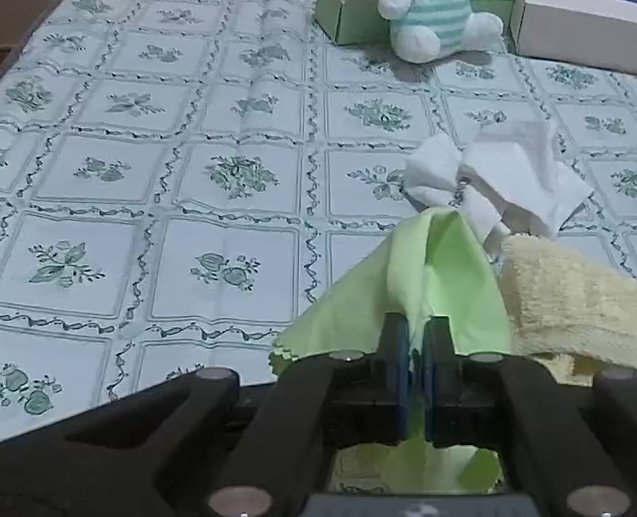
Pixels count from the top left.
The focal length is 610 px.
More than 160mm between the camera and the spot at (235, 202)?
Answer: Yes.
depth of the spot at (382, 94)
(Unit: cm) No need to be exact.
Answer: 49cm.
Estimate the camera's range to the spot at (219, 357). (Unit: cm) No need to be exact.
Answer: 31cm.
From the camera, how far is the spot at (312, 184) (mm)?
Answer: 408mm.
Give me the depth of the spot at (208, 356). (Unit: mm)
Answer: 309mm.
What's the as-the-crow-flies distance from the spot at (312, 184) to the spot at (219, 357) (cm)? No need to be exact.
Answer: 15cm.
